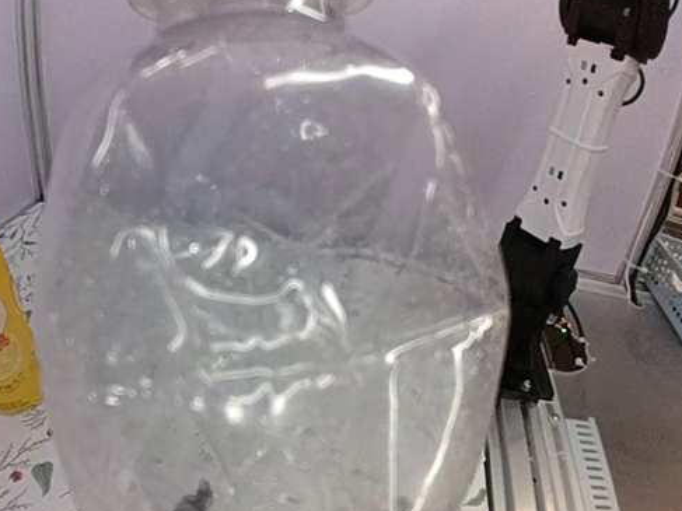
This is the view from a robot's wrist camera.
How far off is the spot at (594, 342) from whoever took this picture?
Depth: 558 mm.

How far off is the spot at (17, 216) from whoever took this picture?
Depth: 658 mm.

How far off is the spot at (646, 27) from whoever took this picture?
Depth: 316 mm.

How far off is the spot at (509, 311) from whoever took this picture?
Depth: 484 mm.

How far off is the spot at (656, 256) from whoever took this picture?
Depth: 668 mm.

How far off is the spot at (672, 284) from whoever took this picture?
Depth: 622 mm.

